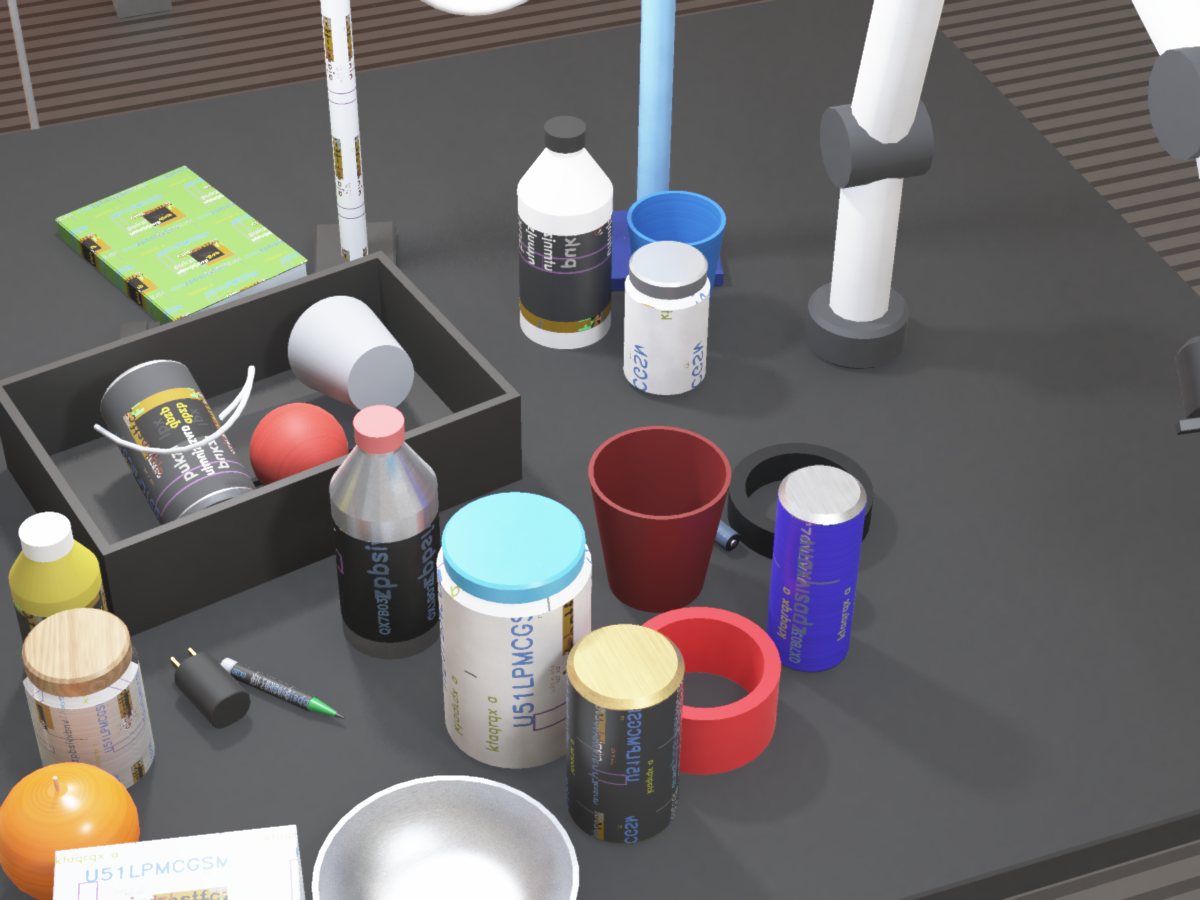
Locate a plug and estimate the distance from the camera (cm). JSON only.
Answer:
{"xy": [211, 689], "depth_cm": 131.9}

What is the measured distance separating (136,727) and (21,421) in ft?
0.893

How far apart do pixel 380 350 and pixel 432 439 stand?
8.5 centimetres

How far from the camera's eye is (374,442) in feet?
4.205

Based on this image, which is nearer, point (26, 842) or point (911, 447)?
point (26, 842)

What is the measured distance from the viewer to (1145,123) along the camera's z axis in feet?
11.693

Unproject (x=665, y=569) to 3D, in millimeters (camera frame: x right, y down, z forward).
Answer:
(42, 76, 1375)

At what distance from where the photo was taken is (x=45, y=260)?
1.704 metres

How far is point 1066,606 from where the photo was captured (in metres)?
1.417

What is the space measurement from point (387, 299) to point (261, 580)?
268 millimetres

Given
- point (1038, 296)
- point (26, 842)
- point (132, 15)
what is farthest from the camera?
point (132, 15)

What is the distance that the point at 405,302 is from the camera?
5.134 feet

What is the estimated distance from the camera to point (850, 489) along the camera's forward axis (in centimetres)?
130.0

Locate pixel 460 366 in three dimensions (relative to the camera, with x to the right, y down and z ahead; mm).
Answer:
(-98, -59, 1517)

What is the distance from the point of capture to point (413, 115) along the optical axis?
1875 millimetres

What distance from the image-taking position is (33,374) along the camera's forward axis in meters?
1.473

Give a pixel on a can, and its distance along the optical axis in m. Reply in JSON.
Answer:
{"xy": [171, 422], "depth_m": 1.421}

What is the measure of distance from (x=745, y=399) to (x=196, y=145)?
1.843 feet

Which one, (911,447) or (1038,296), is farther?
(1038,296)
